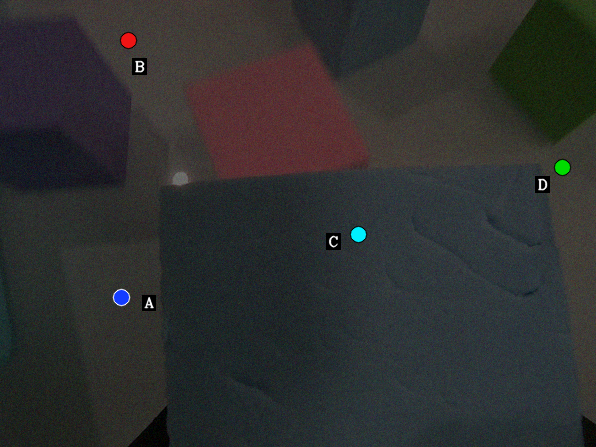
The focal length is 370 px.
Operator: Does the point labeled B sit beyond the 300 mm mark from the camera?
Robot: Nope.
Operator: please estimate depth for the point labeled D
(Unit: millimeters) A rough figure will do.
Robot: 213 mm.
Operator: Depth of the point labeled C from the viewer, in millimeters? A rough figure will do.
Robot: 61 mm.
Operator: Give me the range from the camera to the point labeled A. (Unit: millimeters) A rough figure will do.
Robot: 195 mm.
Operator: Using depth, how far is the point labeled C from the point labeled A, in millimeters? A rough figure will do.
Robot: 173 mm.
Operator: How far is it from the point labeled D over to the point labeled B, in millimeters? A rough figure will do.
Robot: 281 mm.
